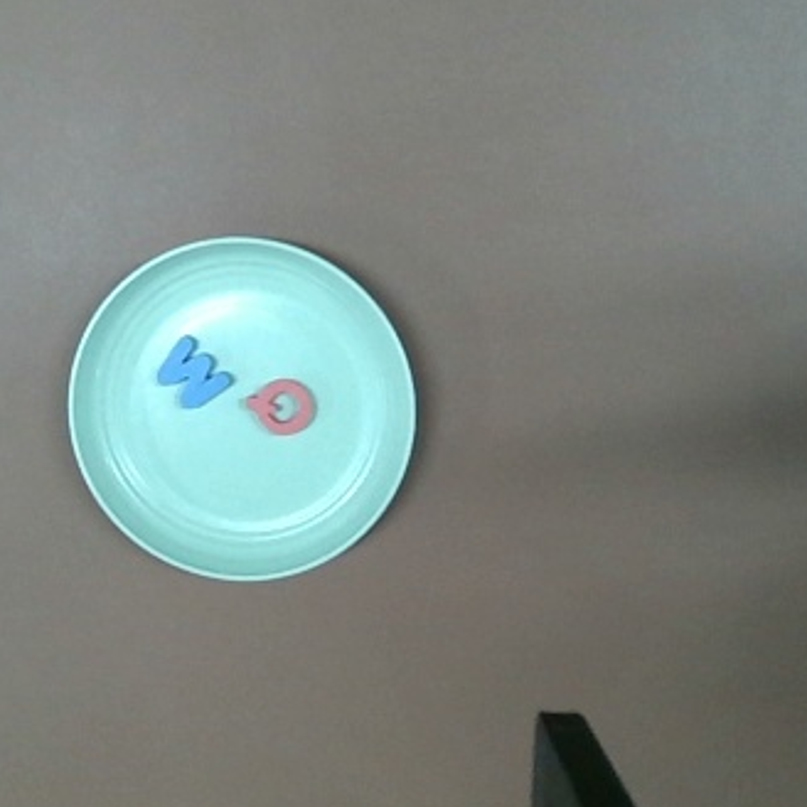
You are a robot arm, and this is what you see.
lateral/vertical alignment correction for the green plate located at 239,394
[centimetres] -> Left by 3.5 cm / up by 2.9 cm
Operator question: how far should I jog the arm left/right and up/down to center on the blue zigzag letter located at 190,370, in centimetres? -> Left by 6.4 cm / up by 4.4 cm
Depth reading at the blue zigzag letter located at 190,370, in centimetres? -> 56.2 cm
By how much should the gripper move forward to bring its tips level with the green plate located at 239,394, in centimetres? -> 40.5 cm
